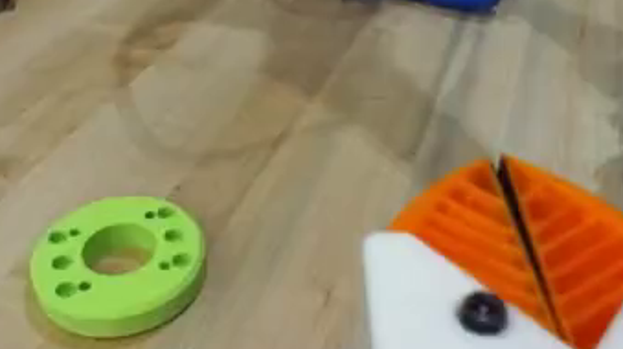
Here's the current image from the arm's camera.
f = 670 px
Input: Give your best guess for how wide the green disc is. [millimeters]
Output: about 86 mm
